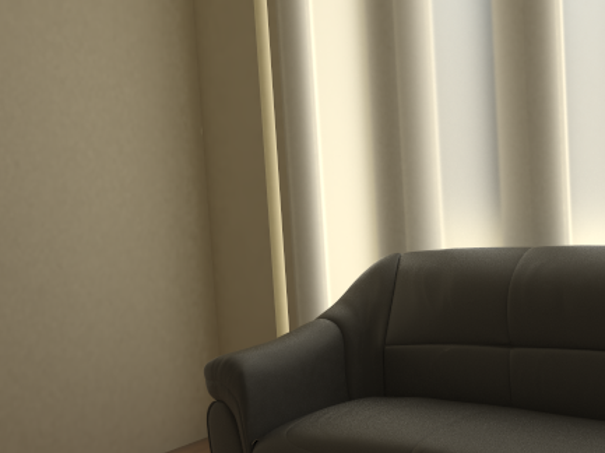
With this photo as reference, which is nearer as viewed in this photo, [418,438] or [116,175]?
[418,438]

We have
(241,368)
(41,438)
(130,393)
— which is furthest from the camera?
(130,393)

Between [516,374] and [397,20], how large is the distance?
1.45m

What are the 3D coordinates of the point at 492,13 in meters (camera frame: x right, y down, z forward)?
(0.67, -0.75, 4.35)

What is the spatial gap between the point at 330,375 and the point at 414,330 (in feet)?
1.07

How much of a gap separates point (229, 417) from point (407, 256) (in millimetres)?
909

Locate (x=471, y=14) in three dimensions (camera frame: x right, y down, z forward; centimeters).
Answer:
(60, -75, 440)

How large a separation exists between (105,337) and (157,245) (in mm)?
457

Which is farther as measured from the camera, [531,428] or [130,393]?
[130,393]

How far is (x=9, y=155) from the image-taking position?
4.60 metres

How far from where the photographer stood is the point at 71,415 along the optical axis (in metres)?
4.86

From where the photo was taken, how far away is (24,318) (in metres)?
4.67

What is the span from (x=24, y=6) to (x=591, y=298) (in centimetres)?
235

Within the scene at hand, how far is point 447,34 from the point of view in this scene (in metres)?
4.48

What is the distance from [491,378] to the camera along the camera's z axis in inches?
158

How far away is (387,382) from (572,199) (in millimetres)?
898

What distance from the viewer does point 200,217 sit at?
5.37 m

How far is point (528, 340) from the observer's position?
155 inches

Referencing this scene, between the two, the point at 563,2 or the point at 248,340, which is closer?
the point at 563,2

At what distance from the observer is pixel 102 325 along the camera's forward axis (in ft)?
16.3

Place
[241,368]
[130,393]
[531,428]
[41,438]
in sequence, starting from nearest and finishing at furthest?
1. [531,428]
2. [241,368]
3. [41,438]
4. [130,393]

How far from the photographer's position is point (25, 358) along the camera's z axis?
468 centimetres

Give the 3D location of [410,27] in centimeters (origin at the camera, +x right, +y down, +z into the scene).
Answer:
(40, -74, 458)
